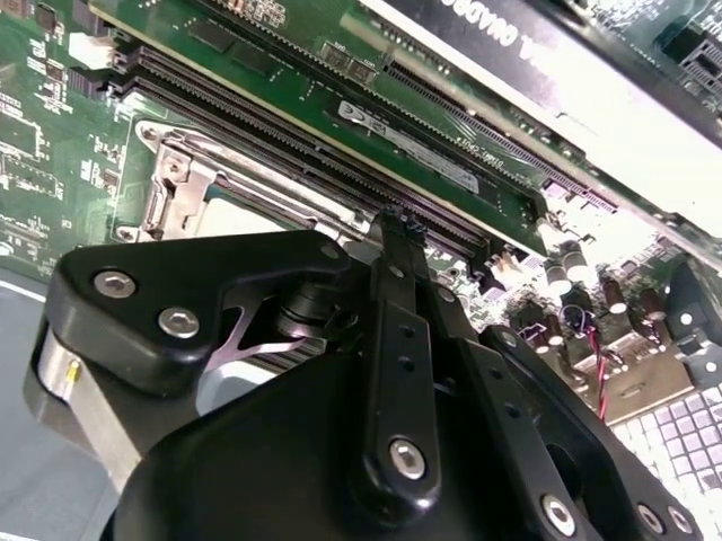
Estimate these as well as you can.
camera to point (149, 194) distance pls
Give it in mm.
Somewhere near 169 millimeters.
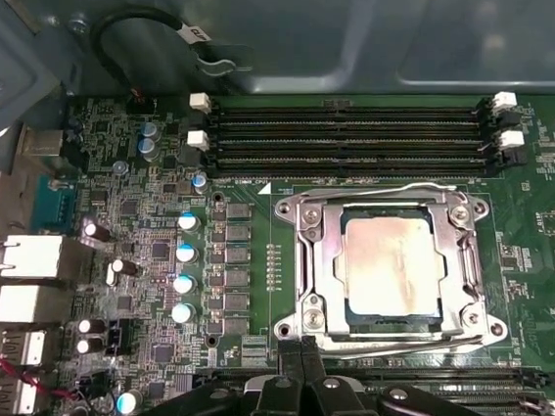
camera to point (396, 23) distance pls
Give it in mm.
Somewhere near 159 millimeters.
